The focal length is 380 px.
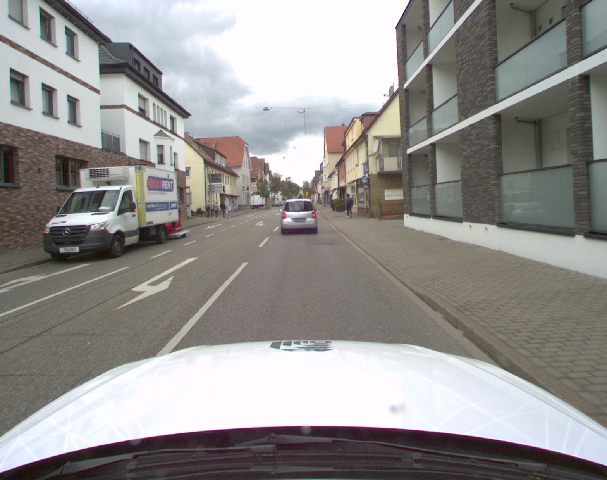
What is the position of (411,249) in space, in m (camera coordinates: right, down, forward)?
(3.03, 0.23, 10.74)

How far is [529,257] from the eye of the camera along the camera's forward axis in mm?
8113

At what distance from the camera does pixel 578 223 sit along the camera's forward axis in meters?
6.57

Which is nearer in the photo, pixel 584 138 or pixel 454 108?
pixel 584 138

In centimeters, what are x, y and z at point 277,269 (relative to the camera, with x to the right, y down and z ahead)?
(-60, 64, 877)

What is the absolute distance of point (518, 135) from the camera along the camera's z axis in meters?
9.95

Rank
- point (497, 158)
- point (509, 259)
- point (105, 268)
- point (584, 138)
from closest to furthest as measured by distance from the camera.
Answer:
point (584, 138)
point (509, 259)
point (497, 158)
point (105, 268)

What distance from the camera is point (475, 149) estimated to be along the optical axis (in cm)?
1006

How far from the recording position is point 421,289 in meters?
6.32

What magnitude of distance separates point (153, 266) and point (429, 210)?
10.2 metres

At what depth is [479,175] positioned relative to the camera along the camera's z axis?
393 inches

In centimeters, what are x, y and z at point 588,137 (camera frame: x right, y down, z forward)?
(479, -170, 627)

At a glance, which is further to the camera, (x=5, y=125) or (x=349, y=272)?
(x=5, y=125)

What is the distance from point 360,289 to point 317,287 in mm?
757

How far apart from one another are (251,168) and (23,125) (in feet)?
213

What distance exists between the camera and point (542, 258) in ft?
25.2

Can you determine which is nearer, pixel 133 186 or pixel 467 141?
pixel 467 141

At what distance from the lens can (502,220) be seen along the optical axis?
9245 millimetres

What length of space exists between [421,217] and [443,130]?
3971 mm

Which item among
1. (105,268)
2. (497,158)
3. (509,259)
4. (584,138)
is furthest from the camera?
(105,268)

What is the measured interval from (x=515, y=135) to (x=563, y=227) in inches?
155

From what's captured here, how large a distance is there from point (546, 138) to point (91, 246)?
12.7 meters

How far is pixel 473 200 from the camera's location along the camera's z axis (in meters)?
10.5
